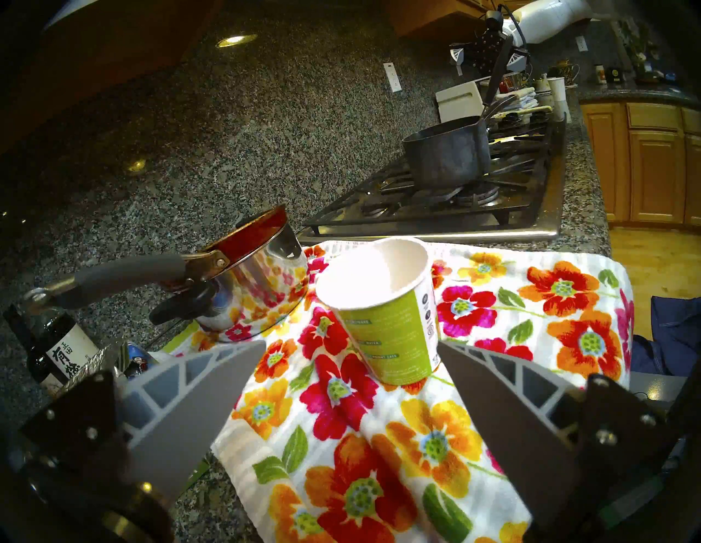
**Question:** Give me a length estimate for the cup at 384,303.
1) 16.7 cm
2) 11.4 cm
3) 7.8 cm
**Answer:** 2)

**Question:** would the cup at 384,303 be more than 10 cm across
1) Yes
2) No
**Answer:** 2)

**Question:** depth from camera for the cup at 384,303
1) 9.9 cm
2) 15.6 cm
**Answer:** 2)

